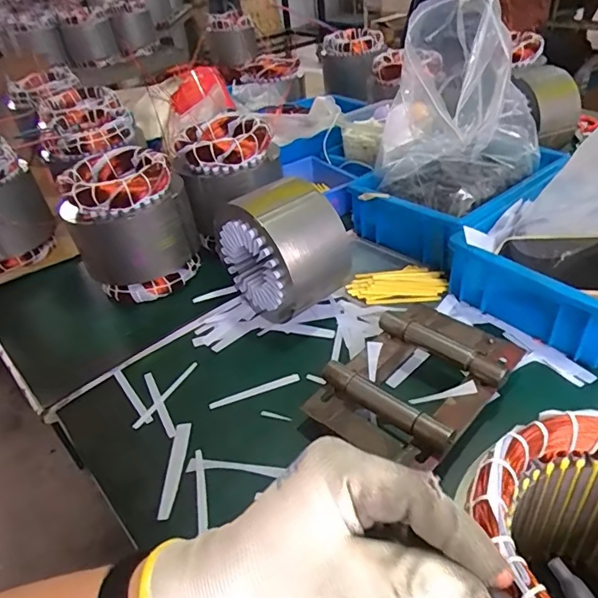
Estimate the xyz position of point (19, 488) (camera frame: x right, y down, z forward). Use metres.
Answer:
(-0.773, 0.524, 1.382)

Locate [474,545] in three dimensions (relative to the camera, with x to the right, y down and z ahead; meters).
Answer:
(0.067, 0.094, 0.186)

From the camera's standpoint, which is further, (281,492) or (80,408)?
(80,408)

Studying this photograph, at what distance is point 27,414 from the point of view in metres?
1.549

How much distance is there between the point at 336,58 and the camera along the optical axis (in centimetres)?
117.0

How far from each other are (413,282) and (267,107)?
59.8 cm

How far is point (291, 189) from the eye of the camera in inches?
21.62

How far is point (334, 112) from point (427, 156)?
0.772 ft

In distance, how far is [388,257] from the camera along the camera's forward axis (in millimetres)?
687

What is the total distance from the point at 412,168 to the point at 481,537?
56.6 centimetres

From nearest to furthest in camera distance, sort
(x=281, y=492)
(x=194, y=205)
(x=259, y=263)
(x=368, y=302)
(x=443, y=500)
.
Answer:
1. (x=443, y=500)
2. (x=281, y=492)
3. (x=259, y=263)
4. (x=368, y=302)
5. (x=194, y=205)

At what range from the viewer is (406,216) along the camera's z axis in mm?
663

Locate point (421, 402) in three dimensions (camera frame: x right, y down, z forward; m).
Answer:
(0.118, 0.099, 0.468)

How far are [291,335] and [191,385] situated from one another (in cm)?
12.9

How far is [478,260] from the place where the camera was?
0.553 m

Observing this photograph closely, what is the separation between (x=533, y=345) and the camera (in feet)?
1.756

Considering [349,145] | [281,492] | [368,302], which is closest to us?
[281,492]

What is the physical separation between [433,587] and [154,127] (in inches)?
34.61

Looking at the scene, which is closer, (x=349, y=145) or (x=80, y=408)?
(x=80, y=408)

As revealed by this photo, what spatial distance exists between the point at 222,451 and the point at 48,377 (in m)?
0.245

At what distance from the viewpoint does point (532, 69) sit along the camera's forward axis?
3.239 ft

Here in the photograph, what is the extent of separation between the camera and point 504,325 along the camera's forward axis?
56.6 centimetres
